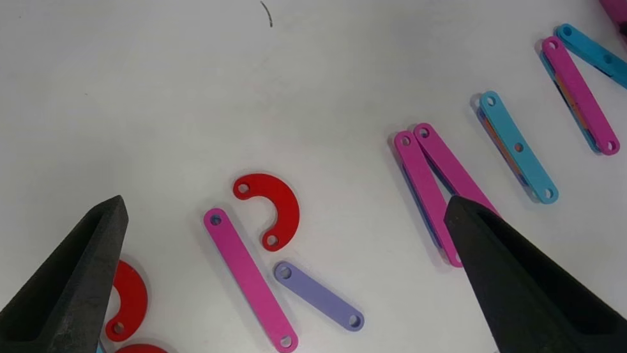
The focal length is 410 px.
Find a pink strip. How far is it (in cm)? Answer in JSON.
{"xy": [219, 227], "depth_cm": 33.7}
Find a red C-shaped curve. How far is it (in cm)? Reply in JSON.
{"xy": [259, 184], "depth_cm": 35.5}
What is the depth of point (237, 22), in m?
0.378
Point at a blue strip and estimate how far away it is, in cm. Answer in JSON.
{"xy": [580, 45], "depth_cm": 40.6}
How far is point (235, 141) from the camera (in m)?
0.361
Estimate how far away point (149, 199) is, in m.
0.346
